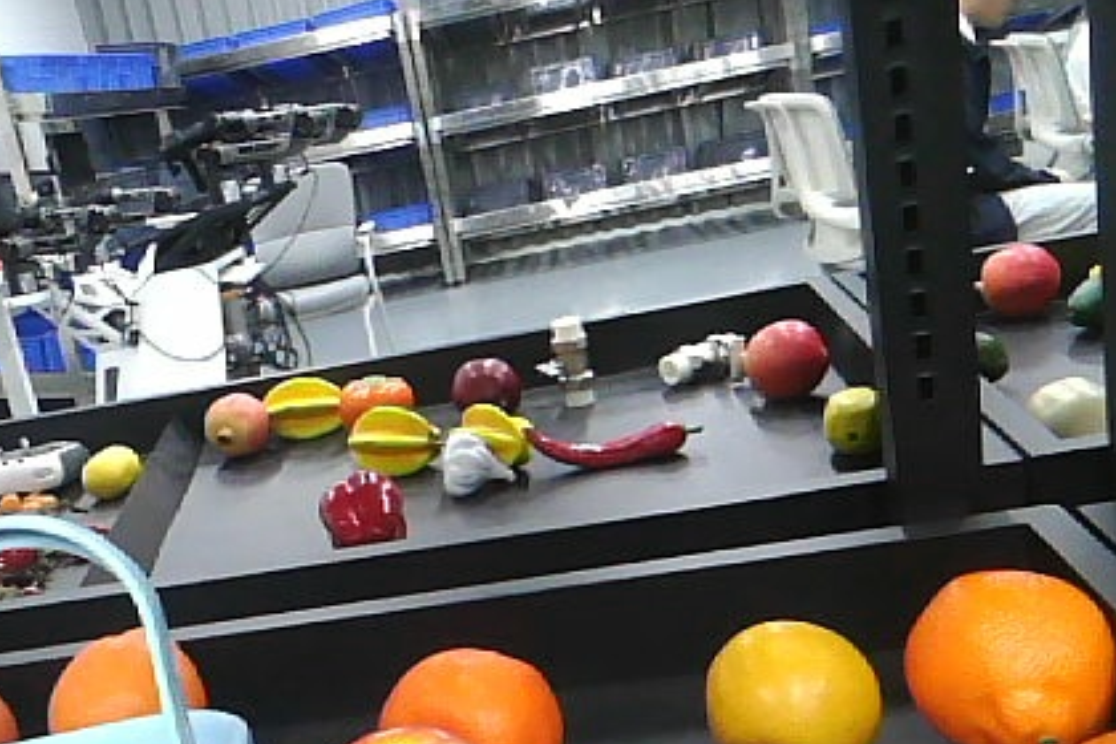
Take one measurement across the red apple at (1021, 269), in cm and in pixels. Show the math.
Actual size ~ 7.9 cm
Opposite edges: (1021, 243), (1021, 317)
Size in the image = 317 - 243 = 74 px
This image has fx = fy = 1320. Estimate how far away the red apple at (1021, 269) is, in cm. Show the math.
Depth = focal length * actual size / size in the image = 1320 * 7.9 / 74 = 140.9 cm
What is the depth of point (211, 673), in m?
0.860
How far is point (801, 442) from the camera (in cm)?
122.0
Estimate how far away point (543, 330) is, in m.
1.567
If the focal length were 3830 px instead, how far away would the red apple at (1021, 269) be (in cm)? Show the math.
Depth = focal length * actual size / size in the image = 3830 * 7.9 / 74 = 408.9 cm
